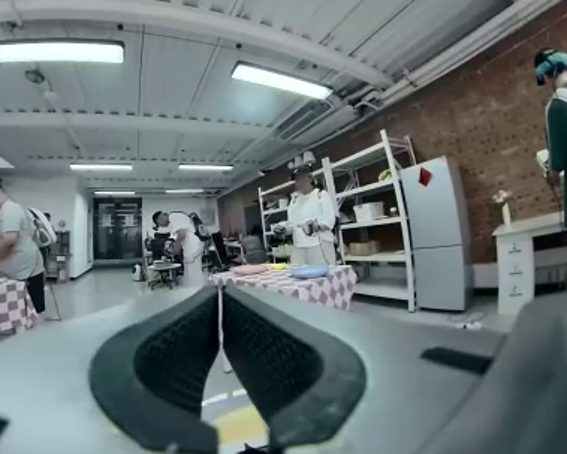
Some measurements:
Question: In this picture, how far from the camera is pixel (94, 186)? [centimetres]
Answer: 397.5 cm.

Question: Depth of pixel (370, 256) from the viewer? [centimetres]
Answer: 285.4 cm.

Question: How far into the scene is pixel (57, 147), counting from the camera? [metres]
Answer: 2.692 m.

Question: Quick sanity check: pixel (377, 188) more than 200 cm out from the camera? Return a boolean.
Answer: True

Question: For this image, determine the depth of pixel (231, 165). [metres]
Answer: 4.556 m.

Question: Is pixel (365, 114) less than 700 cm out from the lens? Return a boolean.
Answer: True

